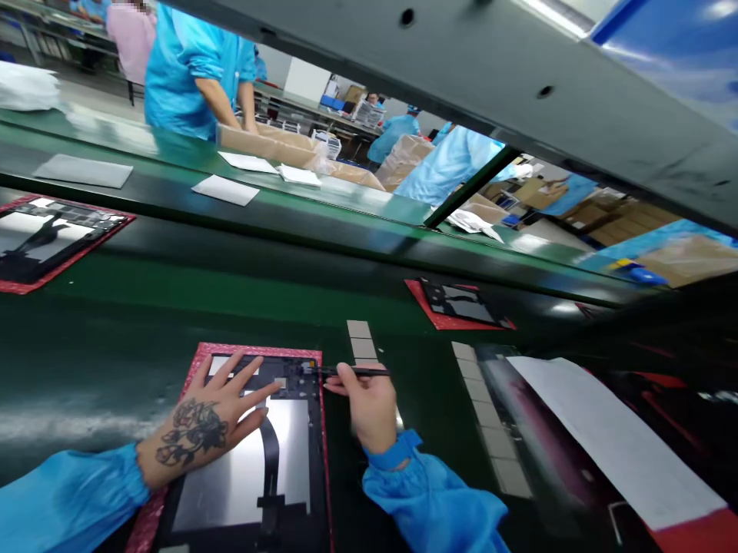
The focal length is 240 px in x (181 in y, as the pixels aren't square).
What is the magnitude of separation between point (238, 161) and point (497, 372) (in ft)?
4.021

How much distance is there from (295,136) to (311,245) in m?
1.229

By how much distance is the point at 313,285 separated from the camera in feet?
1.705

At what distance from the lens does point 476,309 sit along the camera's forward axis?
2.625ft

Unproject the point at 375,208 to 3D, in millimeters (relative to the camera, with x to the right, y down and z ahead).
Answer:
(22, -561, 1522)

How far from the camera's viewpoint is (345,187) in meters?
1.216

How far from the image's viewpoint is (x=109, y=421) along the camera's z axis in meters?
0.206

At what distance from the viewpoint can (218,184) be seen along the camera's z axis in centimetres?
65.3

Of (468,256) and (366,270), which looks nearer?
(366,270)

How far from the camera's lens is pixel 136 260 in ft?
1.167

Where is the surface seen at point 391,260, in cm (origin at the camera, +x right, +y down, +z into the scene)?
(5.9, -6.5, 76.9)

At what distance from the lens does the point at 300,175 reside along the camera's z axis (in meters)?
0.984

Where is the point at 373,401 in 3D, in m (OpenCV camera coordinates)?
(0.002, 0.201, 0.302)

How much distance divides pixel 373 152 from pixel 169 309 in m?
4.964

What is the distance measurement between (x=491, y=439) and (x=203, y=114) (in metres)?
1.804

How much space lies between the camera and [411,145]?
128.82 inches

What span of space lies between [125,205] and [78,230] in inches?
5.56

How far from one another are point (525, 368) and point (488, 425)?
0.198 m

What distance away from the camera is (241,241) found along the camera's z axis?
507mm
